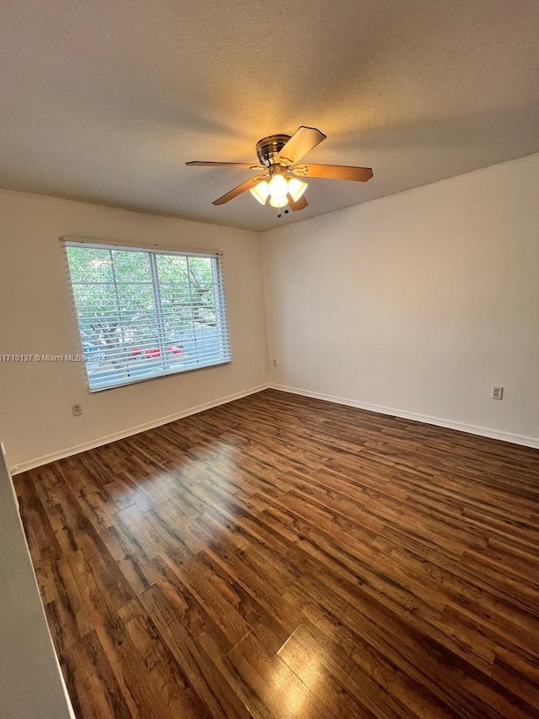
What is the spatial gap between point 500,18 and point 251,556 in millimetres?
2622

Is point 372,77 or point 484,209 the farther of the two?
point 484,209

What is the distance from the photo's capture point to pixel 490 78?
4.69ft

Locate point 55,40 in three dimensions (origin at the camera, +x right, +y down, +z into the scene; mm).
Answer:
(-803, -1197, 1134)

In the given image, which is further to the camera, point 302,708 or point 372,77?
point 372,77

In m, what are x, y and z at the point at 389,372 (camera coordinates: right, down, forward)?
(1.36, 0.15, 3.40)

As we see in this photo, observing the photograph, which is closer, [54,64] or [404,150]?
[54,64]

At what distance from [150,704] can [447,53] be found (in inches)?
110

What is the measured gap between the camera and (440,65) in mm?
1342

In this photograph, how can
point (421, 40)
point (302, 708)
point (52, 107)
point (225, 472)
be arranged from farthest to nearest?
1. point (225, 472)
2. point (52, 107)
3. point (421, 40)
4. point (302, 708)

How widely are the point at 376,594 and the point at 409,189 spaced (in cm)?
327

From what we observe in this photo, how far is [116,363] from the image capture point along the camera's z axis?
3184 millimetres

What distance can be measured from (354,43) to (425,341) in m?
2.49

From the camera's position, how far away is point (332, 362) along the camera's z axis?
12.9ft

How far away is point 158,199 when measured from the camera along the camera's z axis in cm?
285

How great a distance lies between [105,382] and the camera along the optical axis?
314cm

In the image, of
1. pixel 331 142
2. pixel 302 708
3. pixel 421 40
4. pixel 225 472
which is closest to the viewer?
pixel 302 708

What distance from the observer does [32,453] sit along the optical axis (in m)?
2.73

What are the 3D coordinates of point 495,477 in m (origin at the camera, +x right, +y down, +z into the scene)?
(1.68, 0.87, 2.21)

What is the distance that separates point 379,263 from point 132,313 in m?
2.73

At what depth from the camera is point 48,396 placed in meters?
2.79

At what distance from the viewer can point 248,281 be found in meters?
4.38

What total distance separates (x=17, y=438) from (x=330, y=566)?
2.76 m
